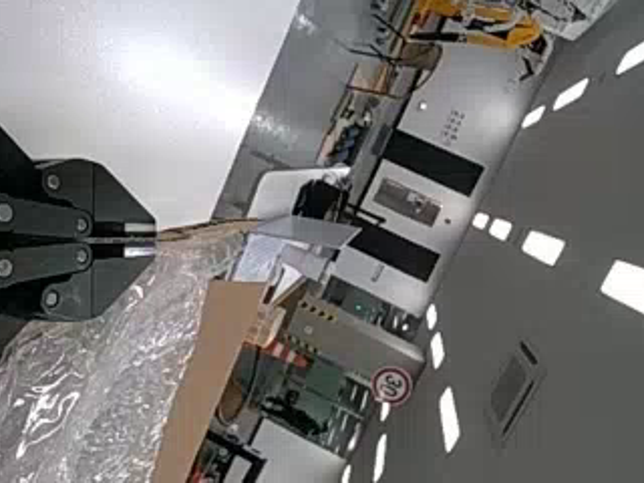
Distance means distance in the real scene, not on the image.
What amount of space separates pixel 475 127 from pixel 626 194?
6834 millimetres

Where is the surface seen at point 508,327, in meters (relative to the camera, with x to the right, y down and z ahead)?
(2.153, 0.990, 4.978)

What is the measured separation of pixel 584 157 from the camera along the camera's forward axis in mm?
5129

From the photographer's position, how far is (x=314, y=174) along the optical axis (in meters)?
1.493

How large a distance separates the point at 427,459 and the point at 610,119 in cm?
468.7

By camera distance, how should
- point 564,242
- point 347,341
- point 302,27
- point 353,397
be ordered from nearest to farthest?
1. point 302,27
2. point 564,242
3. point 347,341
4. point 353,397

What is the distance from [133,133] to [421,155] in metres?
10.723

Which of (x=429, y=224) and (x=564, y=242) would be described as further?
(x=429, y=224)

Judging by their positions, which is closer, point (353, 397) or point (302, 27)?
point (302, 27)

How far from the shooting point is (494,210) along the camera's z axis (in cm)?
870.1

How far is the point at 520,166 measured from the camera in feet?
27.305

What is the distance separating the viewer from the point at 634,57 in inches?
194.17

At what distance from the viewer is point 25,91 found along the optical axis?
0.909ft

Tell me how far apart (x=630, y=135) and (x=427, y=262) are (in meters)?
6.802

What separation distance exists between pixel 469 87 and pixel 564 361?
8.186 m

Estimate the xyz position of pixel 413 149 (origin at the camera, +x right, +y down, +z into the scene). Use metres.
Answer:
(2.247, -2.247, 10.616)

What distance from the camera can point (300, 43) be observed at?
2896 mm

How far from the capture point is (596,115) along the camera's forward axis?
5.397 metres

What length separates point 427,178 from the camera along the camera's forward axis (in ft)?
34.756

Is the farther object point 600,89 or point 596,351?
point 600,89

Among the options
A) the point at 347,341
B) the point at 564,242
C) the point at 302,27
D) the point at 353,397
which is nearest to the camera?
the point at 302,27

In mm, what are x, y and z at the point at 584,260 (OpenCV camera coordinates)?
(2412, 176, 3927)

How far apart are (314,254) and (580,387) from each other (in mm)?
2597
